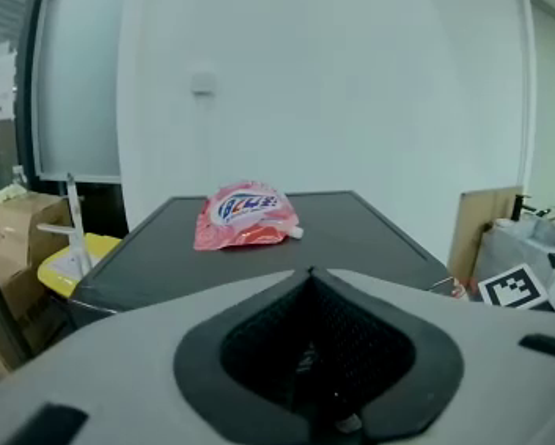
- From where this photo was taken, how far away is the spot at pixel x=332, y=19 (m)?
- 0.717 m
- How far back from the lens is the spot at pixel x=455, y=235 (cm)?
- 120.3 cm
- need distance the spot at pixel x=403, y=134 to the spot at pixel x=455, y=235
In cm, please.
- 71.8 cm
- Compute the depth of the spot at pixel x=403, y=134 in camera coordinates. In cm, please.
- 94.9 cm
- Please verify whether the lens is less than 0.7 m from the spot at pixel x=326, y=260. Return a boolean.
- true
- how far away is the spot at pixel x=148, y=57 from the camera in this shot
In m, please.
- 0.747 m
